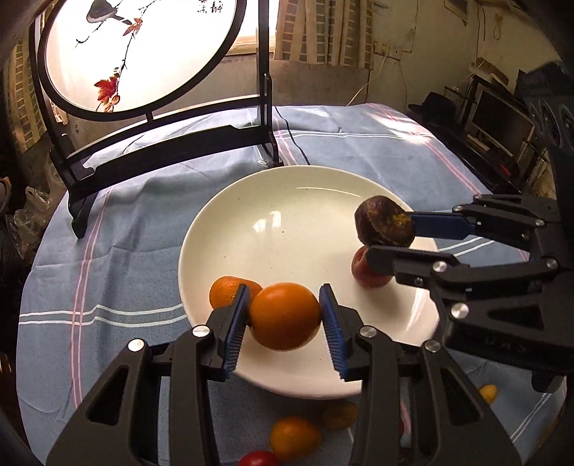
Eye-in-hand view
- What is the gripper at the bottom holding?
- A round orange fruit
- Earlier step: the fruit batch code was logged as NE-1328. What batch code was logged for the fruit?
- The fruit batch code was logged as NE-1328.
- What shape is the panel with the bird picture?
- Round, like a disc
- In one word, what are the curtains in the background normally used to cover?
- Windows
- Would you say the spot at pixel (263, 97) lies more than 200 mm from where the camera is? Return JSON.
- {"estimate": true}
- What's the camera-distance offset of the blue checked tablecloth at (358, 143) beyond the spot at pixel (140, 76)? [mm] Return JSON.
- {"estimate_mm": 209}
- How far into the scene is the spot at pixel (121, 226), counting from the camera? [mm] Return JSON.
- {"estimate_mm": 239}
